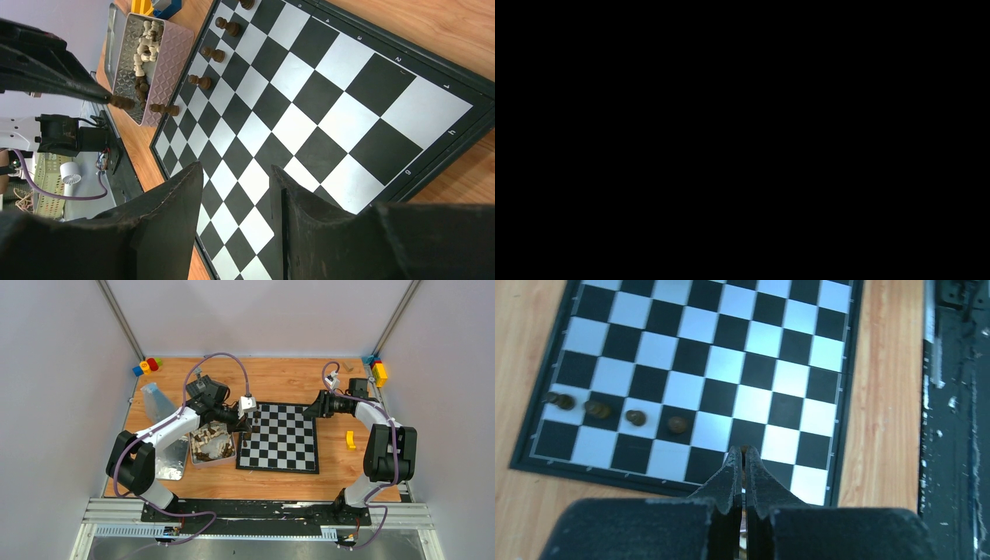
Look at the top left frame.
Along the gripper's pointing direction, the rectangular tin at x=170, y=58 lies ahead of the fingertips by 10.2 in.
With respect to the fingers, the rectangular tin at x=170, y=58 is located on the left.
